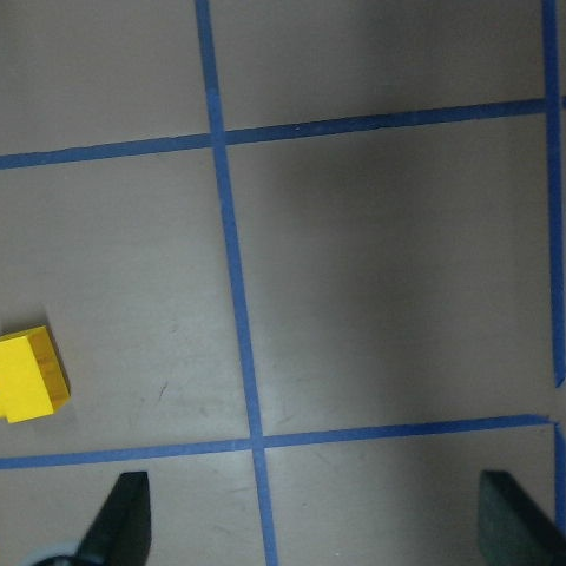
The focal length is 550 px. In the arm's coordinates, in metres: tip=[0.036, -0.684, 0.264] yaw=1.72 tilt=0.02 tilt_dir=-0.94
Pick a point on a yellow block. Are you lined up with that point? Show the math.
Yellow block: at (30, 389)
Going straight down, the gripper lands at: (300, 318)
Gap right in the image ~ -0.201 m
Gap up in the image ~ -0.045 m
Image right, in the arm's axes = (cos(yaw), sin(yaw)) = (cos(1.72), sin(1.72)) = (-0.149, 0.989)
Image up, in the arm's axes = (-sin(yaw), cos(yaw)) = (-0.989, -0.149)
Move = gap right * image right + gap up * image up = -0.201 * (-0.149, 0.989) + (-0.045) * (-0.989, -0.149) = (0.074, -0.192) m
New position = tip + move = (0.036, -0.684) + (0.074, -0.192) = (0.110, -0.876) m
Distance to move = sqrt(0.074**2 + (-0.192)**2) = 0.206 m
Lined up (within 0.02 m)? 0.206 >= 0.02, so no
